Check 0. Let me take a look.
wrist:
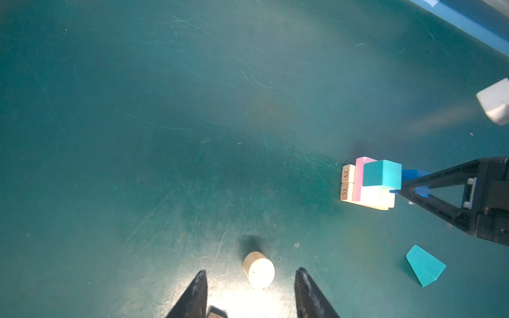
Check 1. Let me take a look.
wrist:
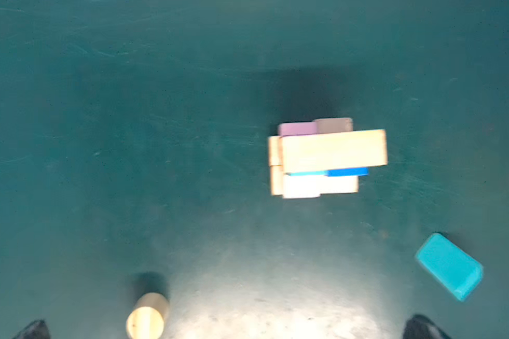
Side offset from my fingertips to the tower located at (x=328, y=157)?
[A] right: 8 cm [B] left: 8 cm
[A] right: 8 cm
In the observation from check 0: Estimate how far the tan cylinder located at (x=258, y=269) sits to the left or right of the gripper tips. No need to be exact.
right: 1 cm
